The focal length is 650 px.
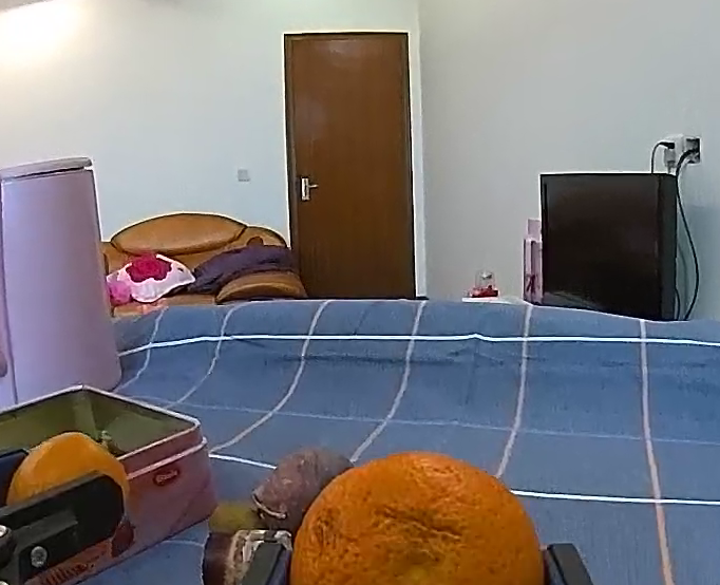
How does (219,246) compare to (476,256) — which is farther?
(219,246)

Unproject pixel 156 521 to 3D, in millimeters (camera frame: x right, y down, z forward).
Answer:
(-101, 108, 291)

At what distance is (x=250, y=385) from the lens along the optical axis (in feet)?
1.69

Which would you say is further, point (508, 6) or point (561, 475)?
point (508, 6)

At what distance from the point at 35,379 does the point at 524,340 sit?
0.41m

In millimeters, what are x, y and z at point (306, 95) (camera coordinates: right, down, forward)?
(-381, -1378, 4381)

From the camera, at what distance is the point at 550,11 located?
2.39 meters

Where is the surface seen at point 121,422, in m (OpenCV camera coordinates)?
(-0.150, 0.077, 0.381)

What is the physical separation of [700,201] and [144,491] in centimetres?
170.3

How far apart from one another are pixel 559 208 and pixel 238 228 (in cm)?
243.8

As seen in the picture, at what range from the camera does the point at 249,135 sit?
4341 millimetres

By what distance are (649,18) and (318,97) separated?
2.95m

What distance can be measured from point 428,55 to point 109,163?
2.27 metres

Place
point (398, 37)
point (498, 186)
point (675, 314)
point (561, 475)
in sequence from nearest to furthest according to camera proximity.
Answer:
1. point (561, 475)
2. point (675, 314)
3. point (498, 186)
4. point (398, 37)

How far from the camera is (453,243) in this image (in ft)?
12.78

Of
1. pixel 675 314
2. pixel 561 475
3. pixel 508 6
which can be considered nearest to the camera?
pixel 561 475

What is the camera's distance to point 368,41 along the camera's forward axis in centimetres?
440.7

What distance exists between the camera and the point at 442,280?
415.3 cm

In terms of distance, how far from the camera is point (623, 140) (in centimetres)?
197.5

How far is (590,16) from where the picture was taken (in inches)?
82.40

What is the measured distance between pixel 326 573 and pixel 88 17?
4875 millimetres

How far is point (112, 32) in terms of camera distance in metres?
4.11

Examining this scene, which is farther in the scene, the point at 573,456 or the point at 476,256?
the point at 476,256
